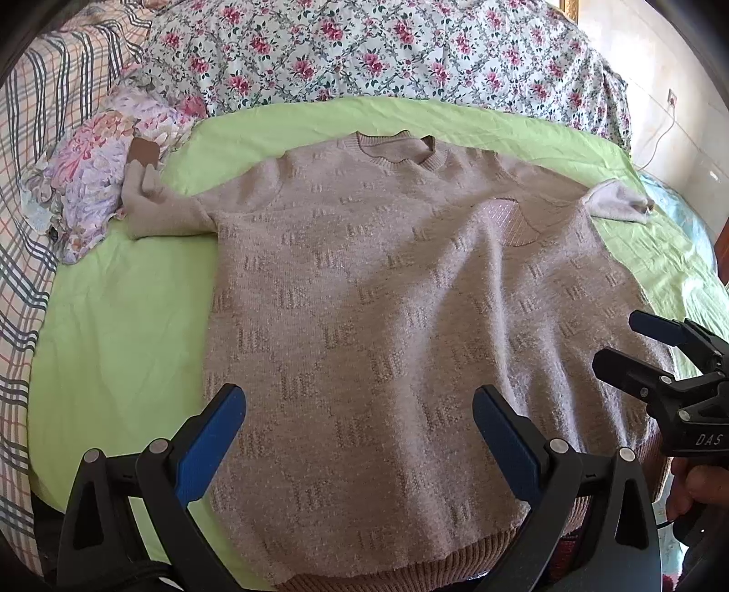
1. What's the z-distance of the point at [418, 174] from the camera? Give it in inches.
13.8 inches
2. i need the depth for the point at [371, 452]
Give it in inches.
5.9 inches
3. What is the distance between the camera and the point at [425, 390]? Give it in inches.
7.1 inches
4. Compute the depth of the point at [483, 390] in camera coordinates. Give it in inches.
4.1 inches
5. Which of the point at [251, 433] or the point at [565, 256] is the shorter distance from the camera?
the point at [251, 433]
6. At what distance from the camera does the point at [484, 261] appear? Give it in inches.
9.6 inches
